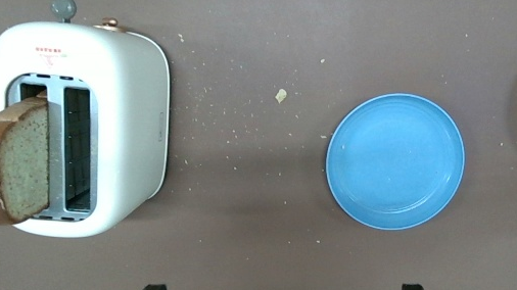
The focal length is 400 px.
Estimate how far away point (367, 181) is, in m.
0.581
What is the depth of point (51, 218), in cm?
41.2
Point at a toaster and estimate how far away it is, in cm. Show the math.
Pixel: (101, 75)
Endpoints: (79, 25), (79, 236)
Apparent size = 236 - 25 = 211 px
Physical size ≈ 21.5 cm
Depth = focal length · physical size / apparent size = 400 · 21.5 / 211 = 40.8 cm
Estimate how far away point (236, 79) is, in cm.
55.1
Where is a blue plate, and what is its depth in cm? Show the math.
Pixel: (394, 159)
Endpoints: (326, 161), (464, 161)
Apparent size = 464 - 326 = 138 px
Physical size ≈ 19.8 cm
Depth = focal length · physical size / apparent size = 400 · 19.8 / 138 = 57.4 cm
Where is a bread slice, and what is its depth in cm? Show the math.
Pixel: (15, 138)
Endpoints: (14, 104), (14, 223)
Apparent size = 223 - 104 = 119 px
Physical size ≈ 10.7 cm
Depth = focal length · physical size / apparent size = 400 · 10.7 / 119 = 36.0 cm
